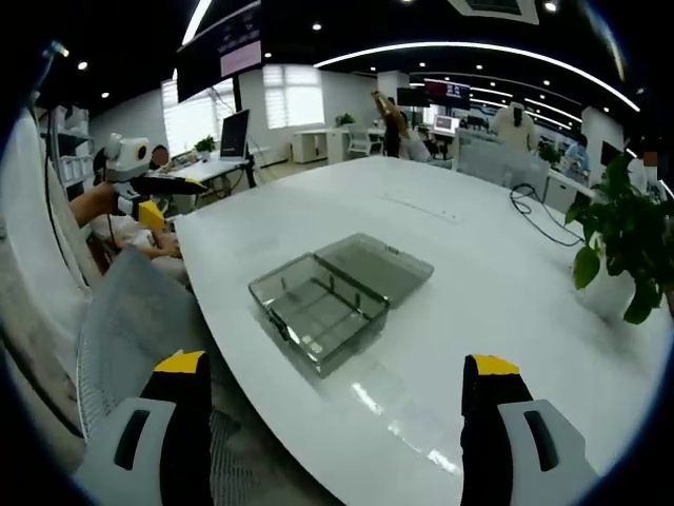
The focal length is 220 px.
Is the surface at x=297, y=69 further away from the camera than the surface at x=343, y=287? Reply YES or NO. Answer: YES.
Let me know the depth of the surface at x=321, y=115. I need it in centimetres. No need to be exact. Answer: 471
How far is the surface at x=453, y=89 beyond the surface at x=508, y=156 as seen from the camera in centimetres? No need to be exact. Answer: 107
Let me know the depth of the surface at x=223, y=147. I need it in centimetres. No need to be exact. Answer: 94
